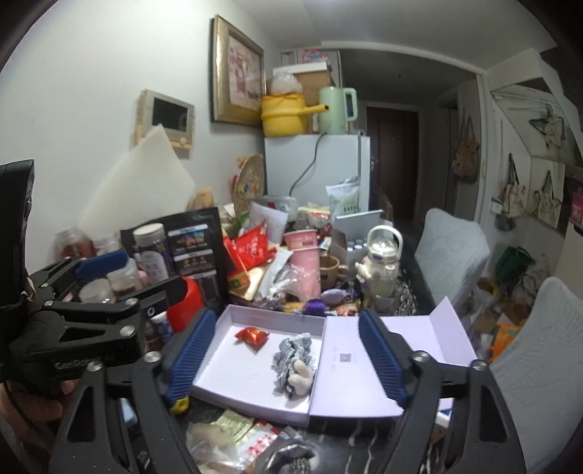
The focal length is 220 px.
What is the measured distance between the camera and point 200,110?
0.64 metres

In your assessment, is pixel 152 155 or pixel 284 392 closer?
pixel 284 392

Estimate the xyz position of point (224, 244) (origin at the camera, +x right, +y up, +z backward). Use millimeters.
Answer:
(-136, 8, -478)

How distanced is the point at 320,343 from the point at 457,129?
306.4cm

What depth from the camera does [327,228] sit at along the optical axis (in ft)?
1.95

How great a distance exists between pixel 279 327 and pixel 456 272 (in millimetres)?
508

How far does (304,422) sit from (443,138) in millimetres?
3469

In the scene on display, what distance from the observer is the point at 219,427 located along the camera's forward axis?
26.1 cm

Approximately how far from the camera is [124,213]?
1.375ft

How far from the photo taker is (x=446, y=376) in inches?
2.54

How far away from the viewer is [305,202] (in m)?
1.08

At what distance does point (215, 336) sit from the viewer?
0.43 metres

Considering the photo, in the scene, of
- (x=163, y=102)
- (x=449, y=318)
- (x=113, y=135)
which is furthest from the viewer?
(x=163, y=102)

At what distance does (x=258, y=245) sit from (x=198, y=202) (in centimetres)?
21.2

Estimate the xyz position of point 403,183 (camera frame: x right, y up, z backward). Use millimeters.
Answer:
(1996, 1112, -3357)

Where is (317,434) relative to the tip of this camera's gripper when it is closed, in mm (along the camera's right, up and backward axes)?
(48, -253, -131)

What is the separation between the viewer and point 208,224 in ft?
1.49

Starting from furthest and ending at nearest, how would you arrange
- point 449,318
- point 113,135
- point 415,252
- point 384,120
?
point 384,120 → point 415,252 → point 113,135 → point 449,318

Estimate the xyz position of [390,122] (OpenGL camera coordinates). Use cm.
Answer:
(173.0, 209.4, -301.8)

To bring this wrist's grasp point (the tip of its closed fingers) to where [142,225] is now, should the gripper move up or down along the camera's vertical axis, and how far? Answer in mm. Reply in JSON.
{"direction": "up", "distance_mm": 85}

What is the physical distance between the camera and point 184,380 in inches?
3.02

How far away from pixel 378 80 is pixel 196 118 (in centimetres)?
237.9

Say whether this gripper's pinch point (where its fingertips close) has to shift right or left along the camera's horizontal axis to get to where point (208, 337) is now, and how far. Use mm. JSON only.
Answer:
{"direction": "left", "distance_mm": 44}

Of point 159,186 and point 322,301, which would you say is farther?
point 159,186

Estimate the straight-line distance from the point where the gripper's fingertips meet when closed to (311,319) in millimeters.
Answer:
339

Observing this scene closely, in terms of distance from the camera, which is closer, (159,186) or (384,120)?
(159,186)

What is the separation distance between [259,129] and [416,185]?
3.23 metres
